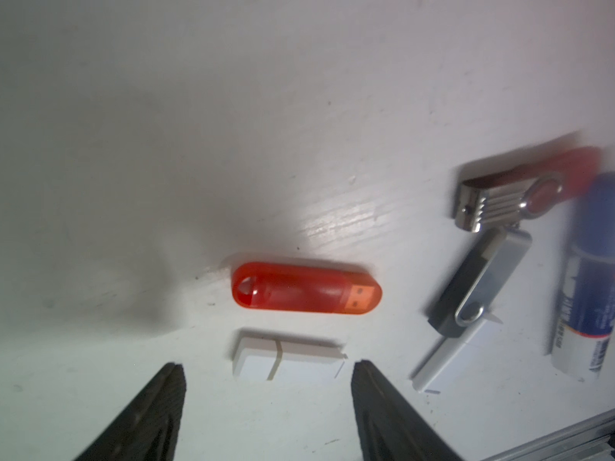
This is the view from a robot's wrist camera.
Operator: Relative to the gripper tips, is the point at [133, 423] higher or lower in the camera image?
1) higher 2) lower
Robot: 2
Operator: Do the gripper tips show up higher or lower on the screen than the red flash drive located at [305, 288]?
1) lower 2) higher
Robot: 1
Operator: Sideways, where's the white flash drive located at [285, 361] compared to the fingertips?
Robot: 0.006 meters right
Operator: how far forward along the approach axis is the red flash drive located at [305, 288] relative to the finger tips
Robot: 0.018 meters
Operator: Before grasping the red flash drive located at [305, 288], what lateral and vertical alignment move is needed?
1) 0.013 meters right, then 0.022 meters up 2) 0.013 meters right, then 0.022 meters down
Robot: 1
